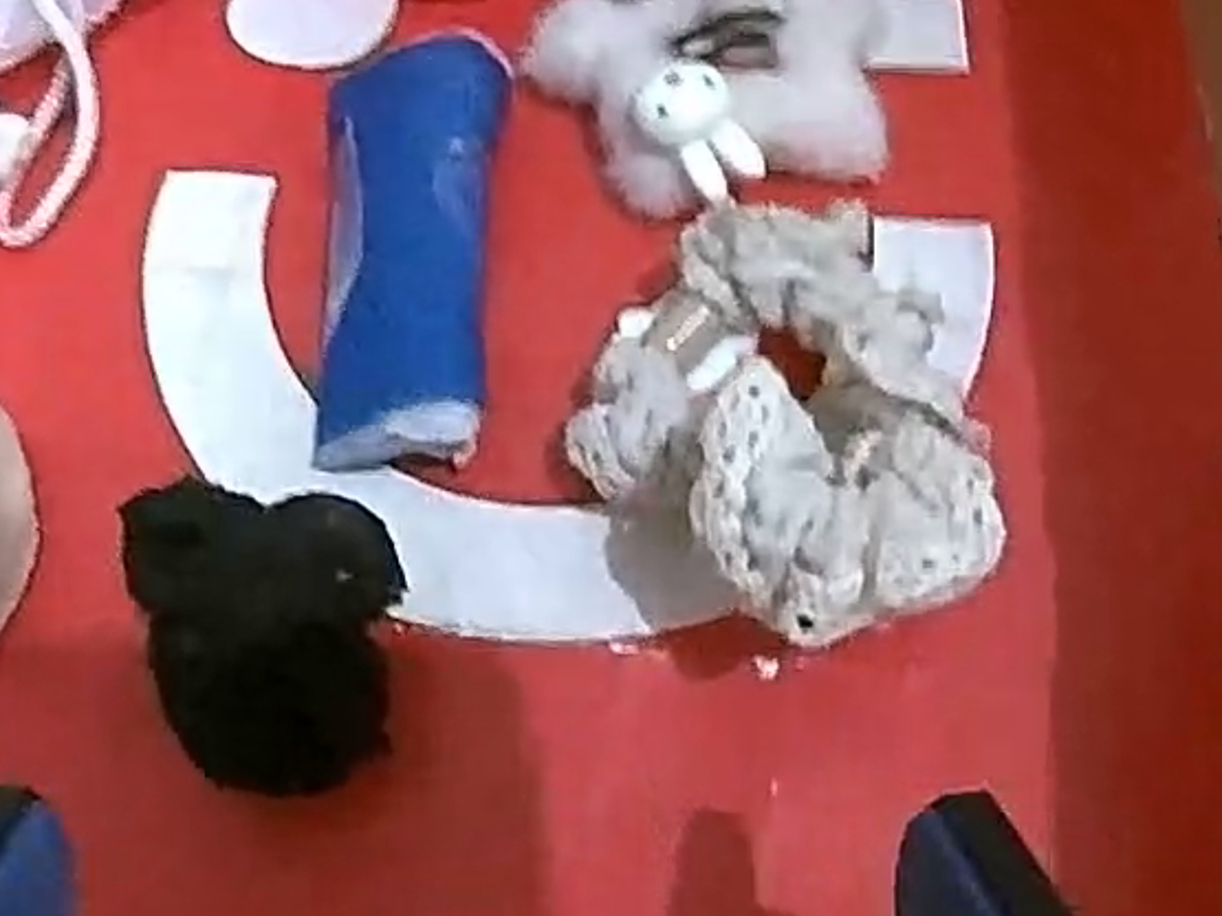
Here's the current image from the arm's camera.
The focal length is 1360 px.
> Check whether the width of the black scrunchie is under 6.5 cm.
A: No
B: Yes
B
